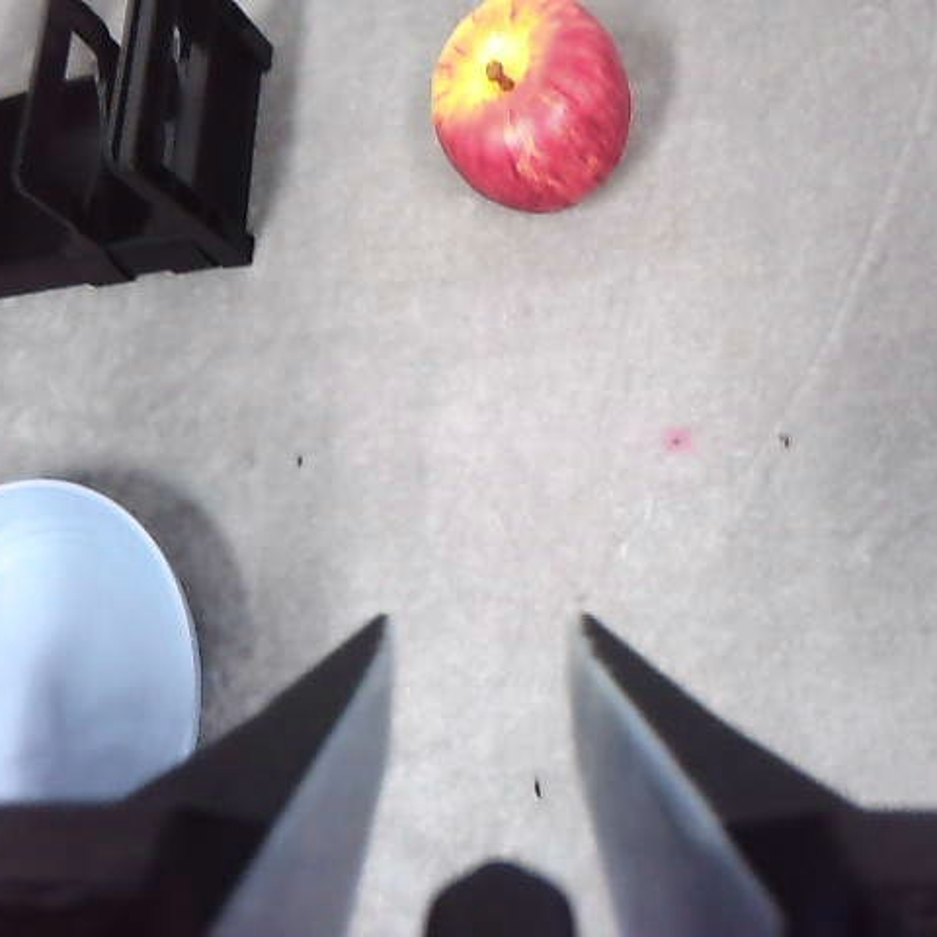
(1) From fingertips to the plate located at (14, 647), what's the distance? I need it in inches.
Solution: 14.2 inches
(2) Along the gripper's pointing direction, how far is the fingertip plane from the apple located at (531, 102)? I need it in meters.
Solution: 0.222 meters
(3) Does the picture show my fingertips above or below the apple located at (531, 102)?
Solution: Below
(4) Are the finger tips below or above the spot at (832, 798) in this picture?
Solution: Above
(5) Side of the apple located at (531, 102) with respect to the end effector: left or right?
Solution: Right
